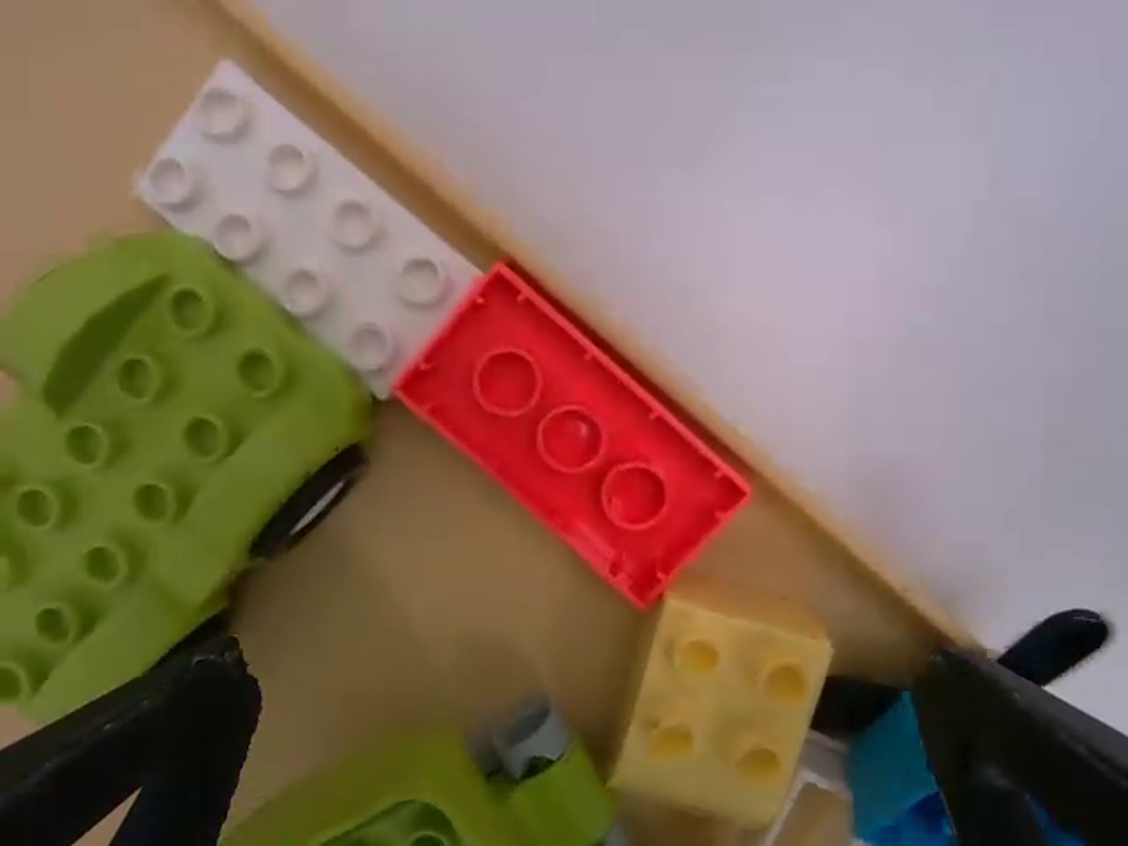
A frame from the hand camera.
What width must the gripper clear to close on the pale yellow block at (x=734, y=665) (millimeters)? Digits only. 32
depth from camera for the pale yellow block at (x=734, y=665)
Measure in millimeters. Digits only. 128
